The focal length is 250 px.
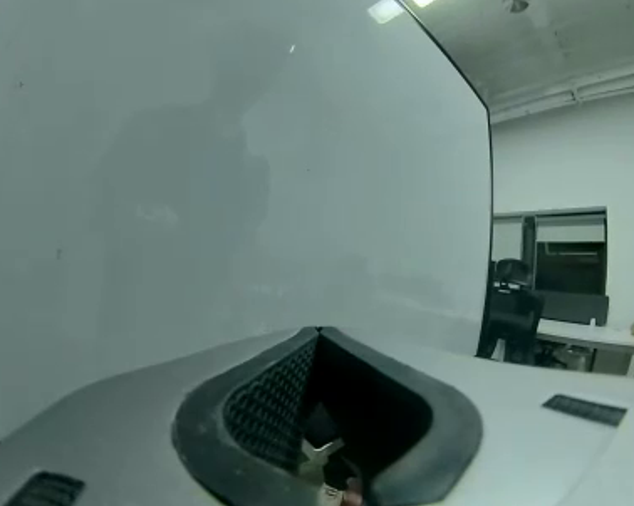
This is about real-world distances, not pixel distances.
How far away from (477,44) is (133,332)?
279.6 centimetres

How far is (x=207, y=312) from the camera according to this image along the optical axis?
23.0 centimetres

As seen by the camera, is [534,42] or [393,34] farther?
[534,42]

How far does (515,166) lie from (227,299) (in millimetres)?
2967

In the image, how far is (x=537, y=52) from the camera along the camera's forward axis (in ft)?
4.411

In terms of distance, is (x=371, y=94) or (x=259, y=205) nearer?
(x=259, y=205)

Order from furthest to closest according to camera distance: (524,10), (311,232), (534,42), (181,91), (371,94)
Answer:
(534,42) > (524,10) > (371,94) > (311,232) > (181,91)

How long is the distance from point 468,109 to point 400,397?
77.2 cm

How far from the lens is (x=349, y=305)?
33.3 cm

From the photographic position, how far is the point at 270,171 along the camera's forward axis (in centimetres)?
25.4

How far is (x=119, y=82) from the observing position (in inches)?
6.21

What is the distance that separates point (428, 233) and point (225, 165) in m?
0.364

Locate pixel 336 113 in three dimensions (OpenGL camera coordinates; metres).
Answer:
(0.025, 0.183, -0.298)

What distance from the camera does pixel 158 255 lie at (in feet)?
0.659

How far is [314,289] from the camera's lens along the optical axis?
0.298 metres

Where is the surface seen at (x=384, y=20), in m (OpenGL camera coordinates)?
(0.132, 0.438, -0.348)

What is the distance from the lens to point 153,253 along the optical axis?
198mm

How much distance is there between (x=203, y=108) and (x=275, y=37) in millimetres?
139

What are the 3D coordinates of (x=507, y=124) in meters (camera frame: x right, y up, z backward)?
(2.090, 1.312, -2.108)

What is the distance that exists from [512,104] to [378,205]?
2.874 m

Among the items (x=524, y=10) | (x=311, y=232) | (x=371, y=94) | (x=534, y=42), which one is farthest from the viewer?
(x=534, y=42)

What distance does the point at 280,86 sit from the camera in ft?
0.815

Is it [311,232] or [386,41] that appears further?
[386,41]
